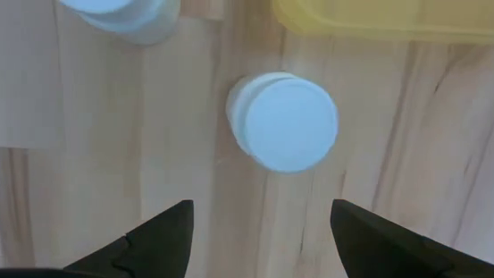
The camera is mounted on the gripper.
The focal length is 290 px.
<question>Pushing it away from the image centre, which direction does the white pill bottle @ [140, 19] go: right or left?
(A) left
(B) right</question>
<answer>A</answer>
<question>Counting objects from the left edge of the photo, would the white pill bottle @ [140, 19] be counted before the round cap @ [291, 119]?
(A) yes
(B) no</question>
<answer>A</answer>
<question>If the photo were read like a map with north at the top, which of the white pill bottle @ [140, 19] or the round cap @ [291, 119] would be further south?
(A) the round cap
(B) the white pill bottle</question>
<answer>A</answer>
